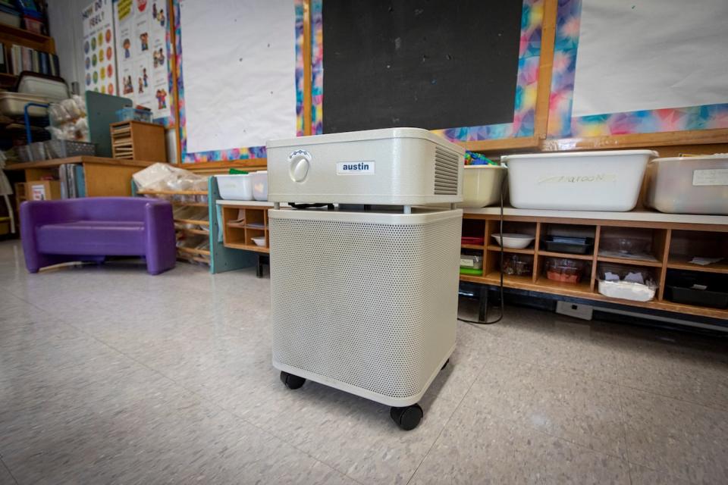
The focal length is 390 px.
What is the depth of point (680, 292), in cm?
113.8
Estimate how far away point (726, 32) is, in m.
1.196
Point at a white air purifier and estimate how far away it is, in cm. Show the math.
Location: (363, 274)
Edges: (347, 133), (397, 424)
Size in the image = sqrt((397 - 347)**2 + (424 - 133)**2) = 295 px
Actual size ~ 65.8 cm
Distance from the camera = focal length * actual size / size in the image = 390 * 65.8 / 295 = 87.0 cm
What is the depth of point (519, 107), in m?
1.514
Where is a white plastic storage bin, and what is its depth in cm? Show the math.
Location: (577, 179)
Edges: (509, 182), (642, 176)
Size in the image = sqrt((642 - 509)**2 + (182 - 176)**2) = 133 px
Actual size ~ 40.3 cm
Distance from the camera = focal length * actual size / size in the image = 390 * 40.3 / 133 = 118.2 cm
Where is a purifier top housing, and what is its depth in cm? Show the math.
Location: (366, 167)
Edges: (268, 169), (462, 167)
Size in the image = sqrt((462 - 268)**2 + (169 - 167)**2) = 194 px
Actual size ~ 41.5 cm
Distance from the camera = focal length * actual size / size in the image = 390 * 41.5 / 194 = 83.4 cm
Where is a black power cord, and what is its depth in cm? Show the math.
Location: (501, 271)
Edges: (486, 324), (506, 176)
Size in the image = sqrt((506 - 486)**2 + (324 - 176)**2) = 149 px
Actual size ~ 51.6 cm
Distance from the camera = focal length * actual size / size in the image = 390 * 51.6 / 149 = 135.1 cm
